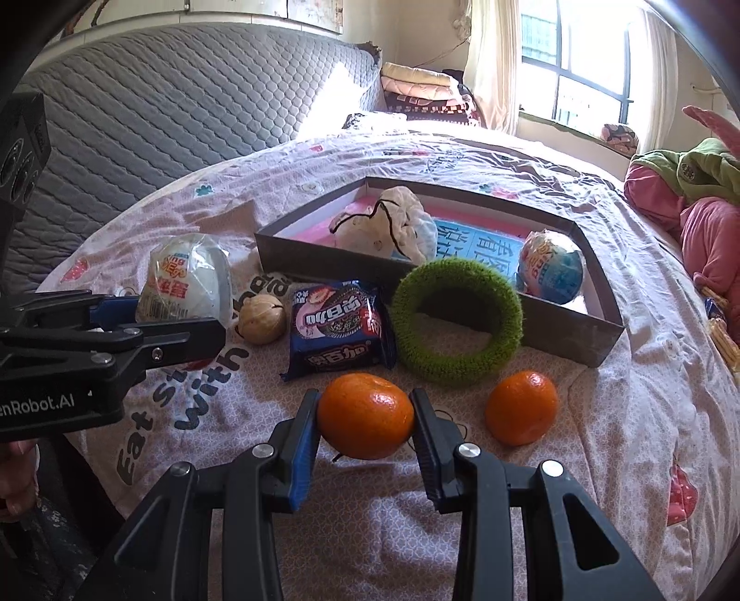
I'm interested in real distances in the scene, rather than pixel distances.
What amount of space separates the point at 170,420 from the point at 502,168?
2.383 ft

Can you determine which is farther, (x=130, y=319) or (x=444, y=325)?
(x=444, y=325)

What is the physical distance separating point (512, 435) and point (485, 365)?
3.9 centimetres

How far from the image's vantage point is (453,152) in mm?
600

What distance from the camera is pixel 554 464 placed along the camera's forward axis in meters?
0.062

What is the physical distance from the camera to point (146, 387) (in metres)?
0.146

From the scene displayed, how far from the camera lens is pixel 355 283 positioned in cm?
18.0

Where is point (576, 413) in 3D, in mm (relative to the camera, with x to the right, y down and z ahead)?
(123, 53, 128)

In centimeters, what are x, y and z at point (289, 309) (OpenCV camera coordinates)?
(-5.5, -1.0, 19.5)

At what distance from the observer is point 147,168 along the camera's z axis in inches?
17.94

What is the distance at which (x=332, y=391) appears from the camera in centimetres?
10.3

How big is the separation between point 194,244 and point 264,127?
3.063 ft

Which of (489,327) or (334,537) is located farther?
(489,327)

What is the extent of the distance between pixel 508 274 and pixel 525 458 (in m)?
0.161

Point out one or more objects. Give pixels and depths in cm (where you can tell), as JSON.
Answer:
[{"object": "walnut", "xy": [261, 318], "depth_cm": 17.0}, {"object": "bedspread", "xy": [624, 415]}, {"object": "grey quilted headboard", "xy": [175, 91]}, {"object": "green fuzzy ring", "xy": [457, 320]}, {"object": "shallow grey box", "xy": [573, 332], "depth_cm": 14.8}, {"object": "tangerine", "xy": [366, 415], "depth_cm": 9.3}]

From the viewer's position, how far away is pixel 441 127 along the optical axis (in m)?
1.033

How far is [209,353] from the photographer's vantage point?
10.8 cm
